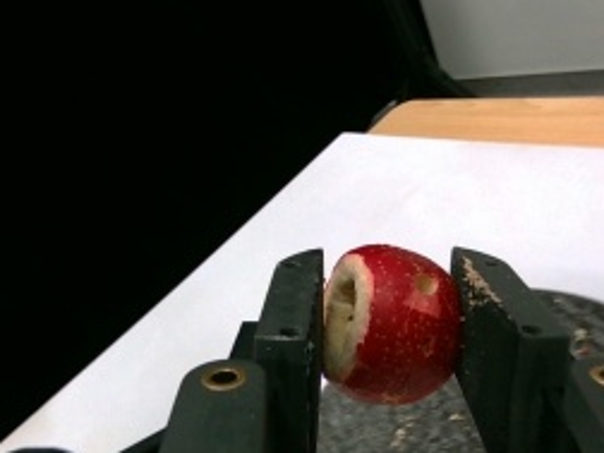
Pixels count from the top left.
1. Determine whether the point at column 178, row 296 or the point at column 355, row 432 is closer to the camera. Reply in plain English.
Of the point at column 178, row 296 and the point at column 355, row 432, the shallower in depth is the point at column 355, row 432.
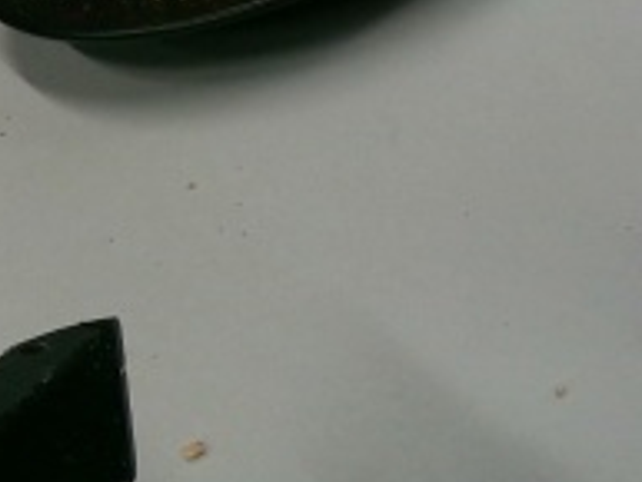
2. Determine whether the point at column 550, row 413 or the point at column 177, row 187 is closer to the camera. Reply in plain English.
Of the point at column 550, row 413 and the point at column 177, row 187, the shallower in depth is the point at column 550, row 413.
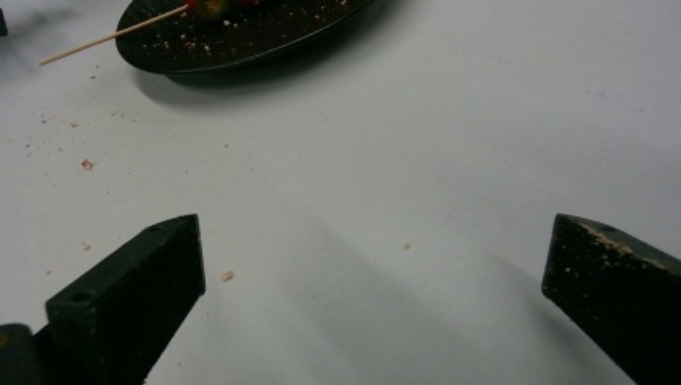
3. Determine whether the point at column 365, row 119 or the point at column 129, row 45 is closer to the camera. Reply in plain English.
Of the point at column 365, row 119 and the point at column 129, row 45, the shallower in depth is the point at column 365, row 119.
